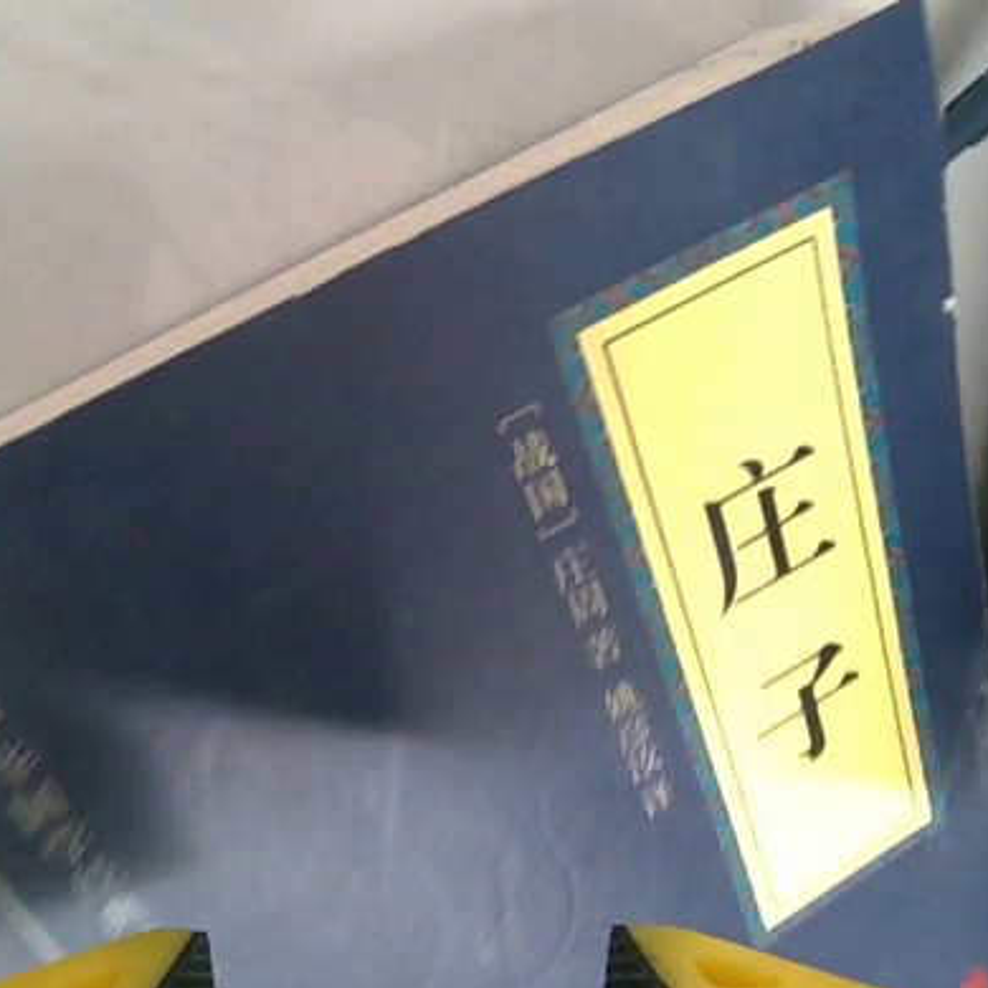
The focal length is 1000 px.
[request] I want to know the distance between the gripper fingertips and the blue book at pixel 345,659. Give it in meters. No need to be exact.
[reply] My estimate: 0.03 meters.
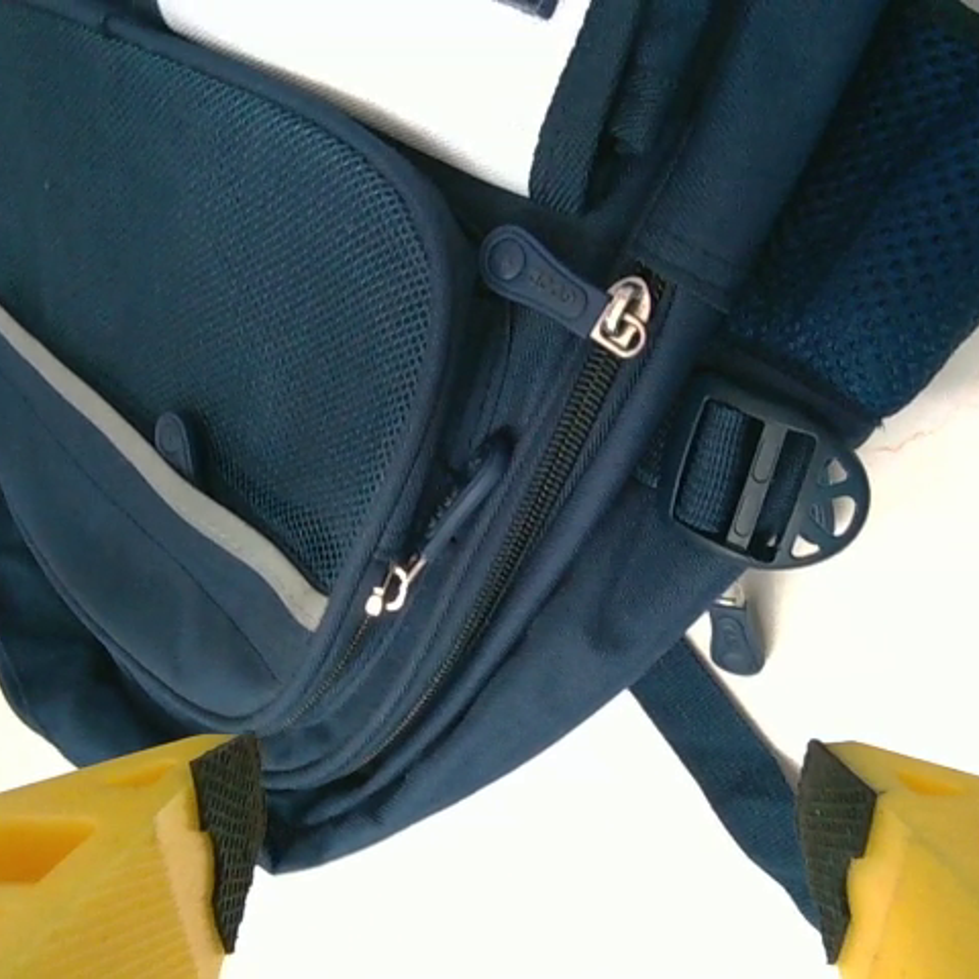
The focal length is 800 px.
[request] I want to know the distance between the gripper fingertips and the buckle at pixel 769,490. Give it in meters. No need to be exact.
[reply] My estimate: 0.08 meters.
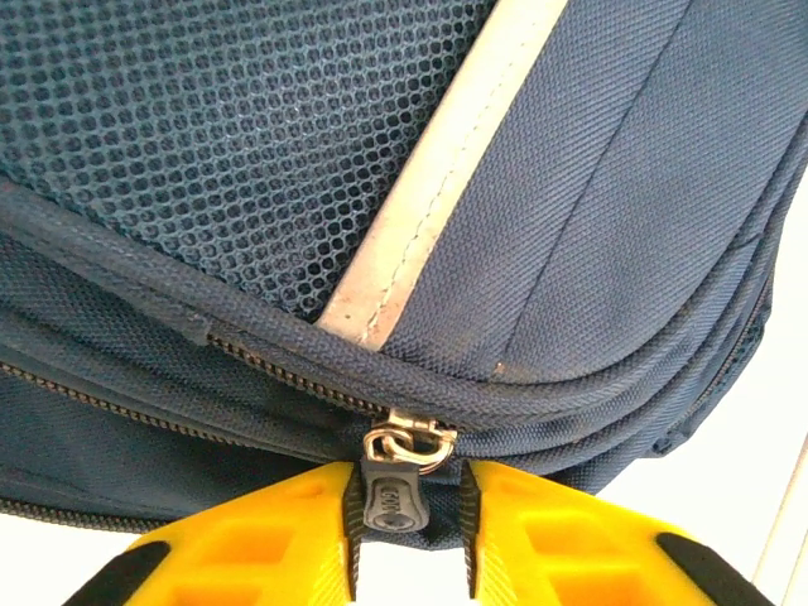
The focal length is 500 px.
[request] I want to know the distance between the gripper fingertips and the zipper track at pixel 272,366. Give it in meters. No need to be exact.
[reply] My estimate: 0.04 meters.
